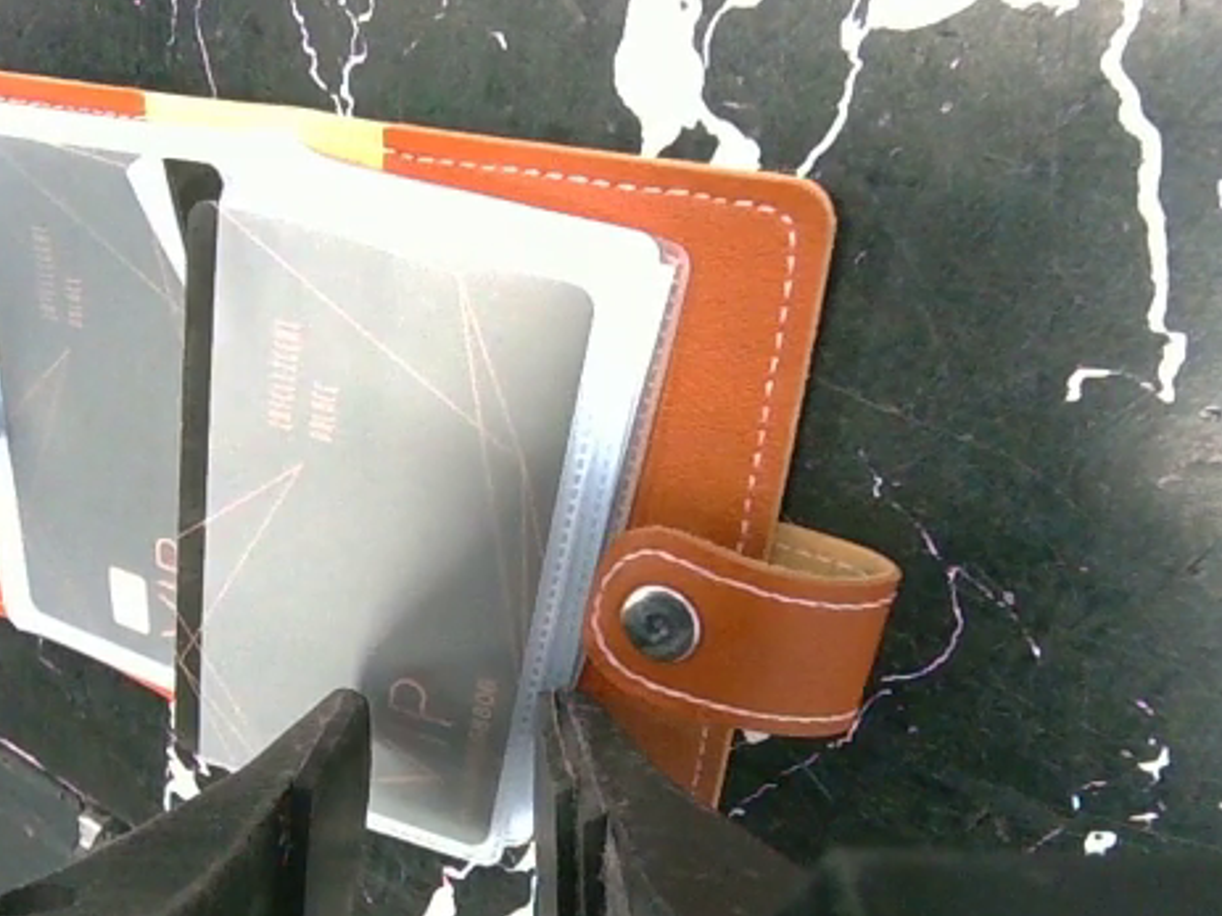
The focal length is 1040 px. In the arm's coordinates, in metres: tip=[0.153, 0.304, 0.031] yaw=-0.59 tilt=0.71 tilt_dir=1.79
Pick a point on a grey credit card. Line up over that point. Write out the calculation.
Grey credit card: pixel (378, 407)
Where the gripper would land: (468, 692)
Error right in the picture ≈ -0.013 m
Error up in the picture ≈ 0.041 m
Picture right, in the arm's axes = (cos(yaw), sin(yaw)) = (cos(-0.59), sin(-0.59)) = (0.831, -0.556)
Picture up, in the arm's axes = (-sin(yaw), cos(yaw)) = (0.556, 0.831)
Move = error right · picture right + error up · picture up = -0.013 · (0.831, -0.556) + 0.041 · (0.556, 0.831) = (0.012, 0.041) m
New position = tip + move = (0.153, 0.304) + (0.012, 0.041) = (0.165, 0.345) m
Distance to move = √(0.012² + 0.041²) = 0.043 m
Already lined up (within 0.02 m)? 0.043 ≥ 0.02, so no
